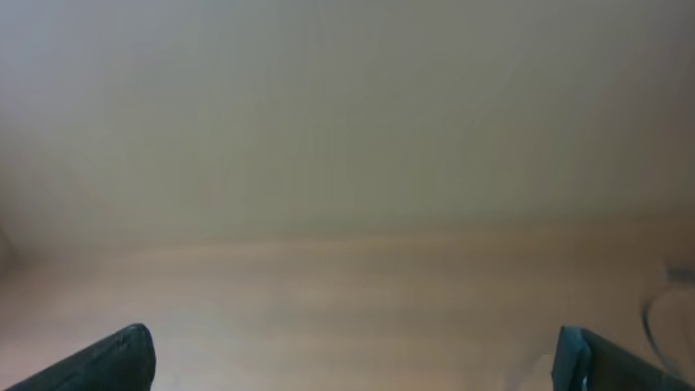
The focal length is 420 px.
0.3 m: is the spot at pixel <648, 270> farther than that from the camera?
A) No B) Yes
B
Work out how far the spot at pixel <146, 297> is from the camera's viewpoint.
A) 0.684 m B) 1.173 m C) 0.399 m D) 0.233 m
A
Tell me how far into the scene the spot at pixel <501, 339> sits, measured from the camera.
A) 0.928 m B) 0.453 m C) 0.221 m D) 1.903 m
B
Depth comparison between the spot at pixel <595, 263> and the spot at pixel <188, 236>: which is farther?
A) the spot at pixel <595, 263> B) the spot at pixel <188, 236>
B
